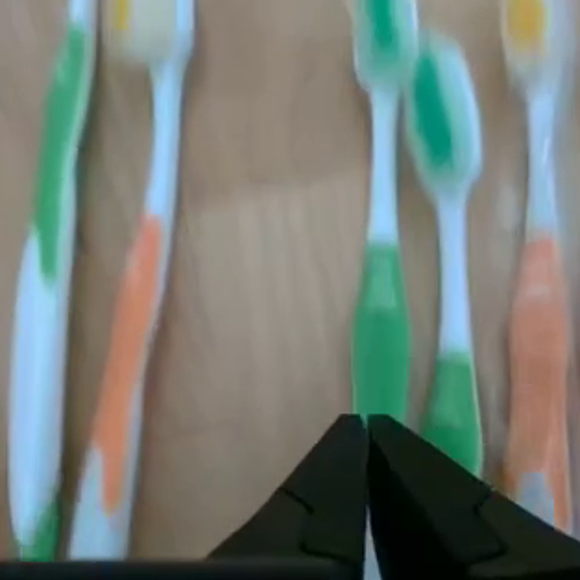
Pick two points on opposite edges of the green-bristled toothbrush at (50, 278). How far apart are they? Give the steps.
True span ~ 1.1 cm
Edges: (19, 276), (69, 280)
Apparent span = sqrt((69 - 19)**2 + (280 - 276)**2) = 50 px
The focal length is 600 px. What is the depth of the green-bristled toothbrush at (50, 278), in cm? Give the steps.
Depth = focal length * true span / apparent span = 600 * 1.1 / 50 = 13.2 cm
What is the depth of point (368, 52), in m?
0.138
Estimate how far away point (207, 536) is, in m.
0.124
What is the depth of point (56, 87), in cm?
13.5
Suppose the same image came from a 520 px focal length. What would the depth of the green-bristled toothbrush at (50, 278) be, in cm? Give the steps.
Depth = focal length * true span / apparent span = 520 * 1.1 / 50 = 11.4 cm
